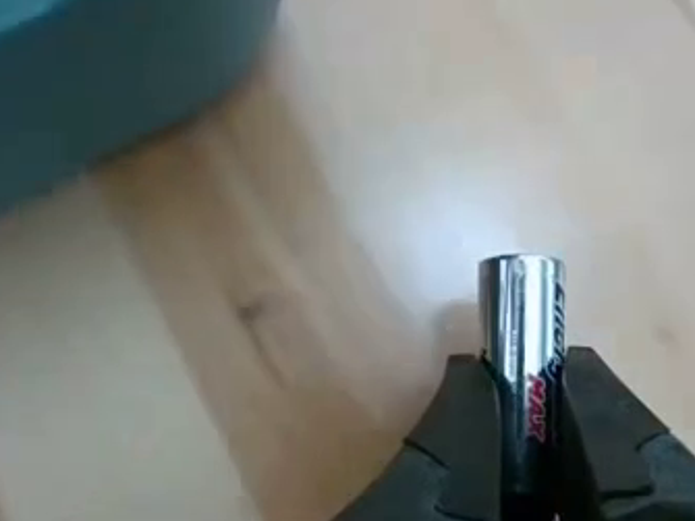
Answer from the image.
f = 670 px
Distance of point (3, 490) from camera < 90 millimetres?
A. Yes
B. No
B.
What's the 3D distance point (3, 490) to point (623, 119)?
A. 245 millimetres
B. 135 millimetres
B.
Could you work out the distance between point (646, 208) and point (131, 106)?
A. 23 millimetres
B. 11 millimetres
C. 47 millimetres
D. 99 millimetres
D.
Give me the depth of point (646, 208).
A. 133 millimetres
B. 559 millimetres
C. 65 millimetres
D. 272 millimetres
A.
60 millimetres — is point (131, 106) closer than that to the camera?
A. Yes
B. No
B.
